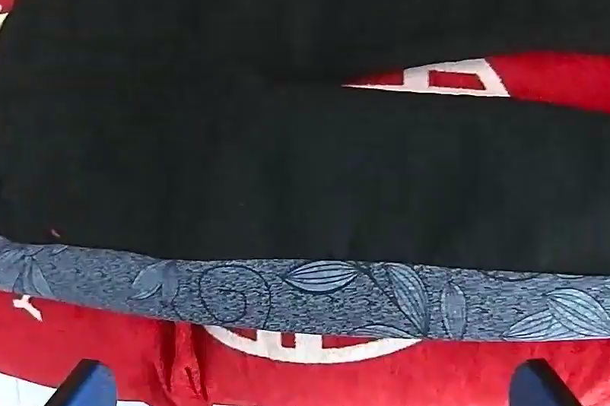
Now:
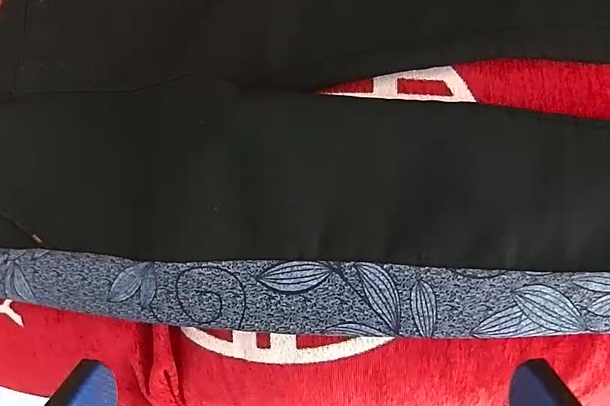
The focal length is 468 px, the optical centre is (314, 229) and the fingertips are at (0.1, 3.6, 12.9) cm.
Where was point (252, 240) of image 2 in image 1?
[278, 238]
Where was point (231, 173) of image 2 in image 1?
[257, 169]
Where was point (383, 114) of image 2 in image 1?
[414, 109]
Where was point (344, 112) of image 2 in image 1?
[373, 106]
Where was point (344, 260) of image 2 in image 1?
[373, 260]
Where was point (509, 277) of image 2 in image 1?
[542, 279]
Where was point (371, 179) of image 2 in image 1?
[402, 177]
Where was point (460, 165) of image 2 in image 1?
[494, 163]
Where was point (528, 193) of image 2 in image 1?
[562, 194]
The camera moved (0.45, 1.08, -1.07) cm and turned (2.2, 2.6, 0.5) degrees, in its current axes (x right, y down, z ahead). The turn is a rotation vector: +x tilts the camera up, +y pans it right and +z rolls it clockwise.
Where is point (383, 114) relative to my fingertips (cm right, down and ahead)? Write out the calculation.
In image 1: (414, 109)
Lens distortion: too large to triangulate
Depth by eye ≈ 31.6 cm
Right of the camera ≈ 4.8 cm
Down from the camera ≈ -8.0 cm
Offset = (right, down, depth) - fingertips = (4.8, -8.0, 31.6) - (0.1, 3.6, 12.9) = (4.7, -11.6, 18.7) cm
Would closing now pinch that exact spot? no
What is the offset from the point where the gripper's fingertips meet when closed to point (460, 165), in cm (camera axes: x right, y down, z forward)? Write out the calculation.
In image 1: (494, 163)
Lens distortion: too large to triangulate
Depth by eye ≈ 31.2 cm
Right of the camera ≈ 10.1 cm
Down from the camera ≈ -4.5 cm
Offset = (right, down, depth) - fingertips = (10.1, -4.5, 31.2) - (0.1, 3.6, 12.9) = (10.0, -8.1, 18.3) cm
Would closing now pinch that exact spot? no
